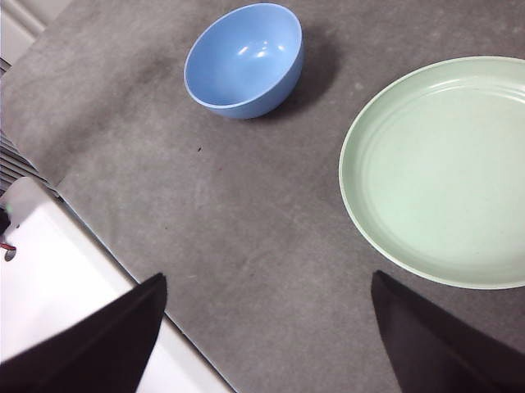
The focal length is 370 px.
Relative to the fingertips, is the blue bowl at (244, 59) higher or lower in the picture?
Higher
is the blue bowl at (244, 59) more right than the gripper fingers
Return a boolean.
False
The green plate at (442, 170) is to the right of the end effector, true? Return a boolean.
True
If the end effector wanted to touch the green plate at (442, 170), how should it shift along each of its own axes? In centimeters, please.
14.7 right, 2.3 down, 19.8 forward
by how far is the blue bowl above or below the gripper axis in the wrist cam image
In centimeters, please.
6.4 up
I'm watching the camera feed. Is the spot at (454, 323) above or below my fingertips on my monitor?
Below
